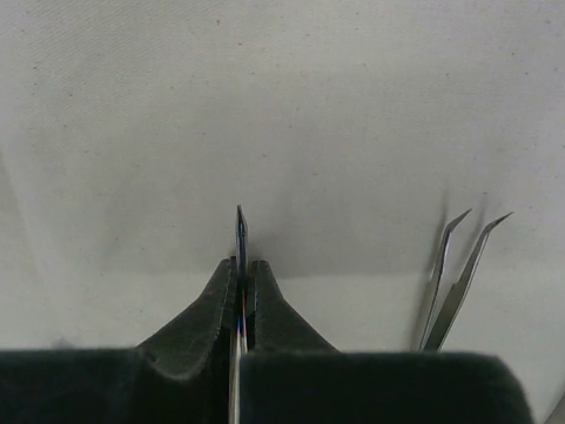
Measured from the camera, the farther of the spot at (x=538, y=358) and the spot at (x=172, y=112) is the spot at (x=538, y=358).
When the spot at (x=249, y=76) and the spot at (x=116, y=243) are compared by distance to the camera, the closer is the spot at (x=249, y=76).
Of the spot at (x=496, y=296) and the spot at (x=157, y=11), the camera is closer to the spot at (x=157, y=11).
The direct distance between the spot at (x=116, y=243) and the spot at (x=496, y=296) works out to 0.127 m.
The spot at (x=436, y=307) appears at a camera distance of 0.159 m.
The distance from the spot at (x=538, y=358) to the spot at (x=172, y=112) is 0.157 m.
